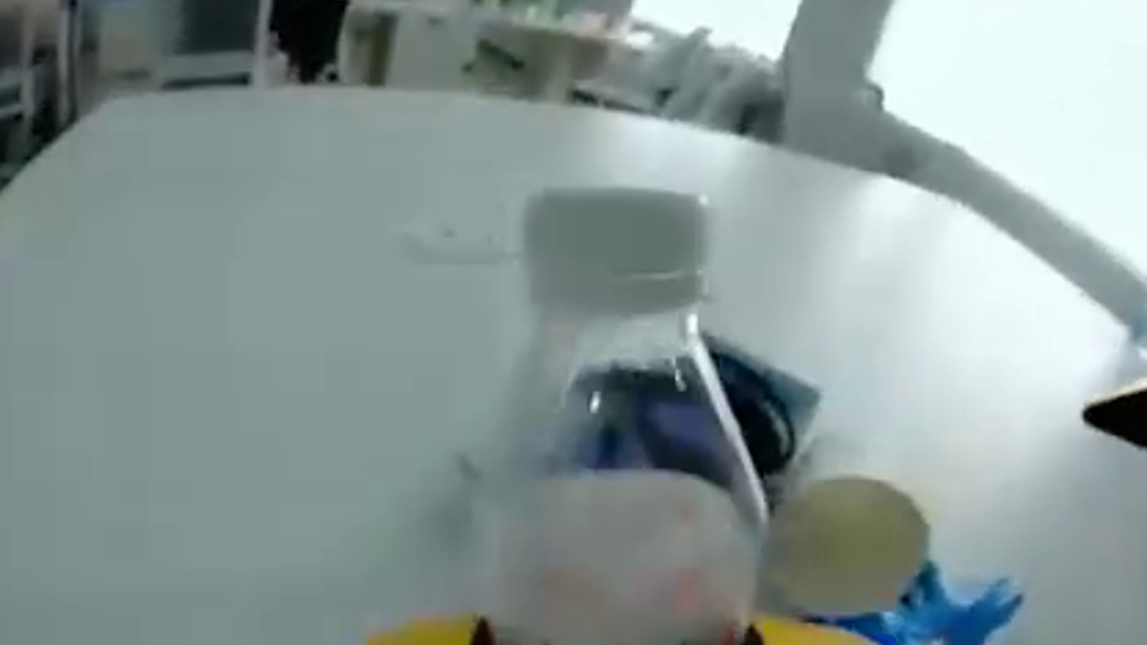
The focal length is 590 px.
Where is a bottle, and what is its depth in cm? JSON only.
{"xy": [627, 503], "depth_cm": 8.6}
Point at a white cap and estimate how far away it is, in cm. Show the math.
Pixel: (607, 252)
Endpoints: (616, 188), (616, 312)
Apparent size = 312 - 188 = 124 px
Real size ~ 1.7 cm
Distance = focal length * real size / apparent size = 590 * 1.7 / 124 = 8.1 cm
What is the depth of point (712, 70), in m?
2.167
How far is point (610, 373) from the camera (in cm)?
8.5
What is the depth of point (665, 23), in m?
3.634
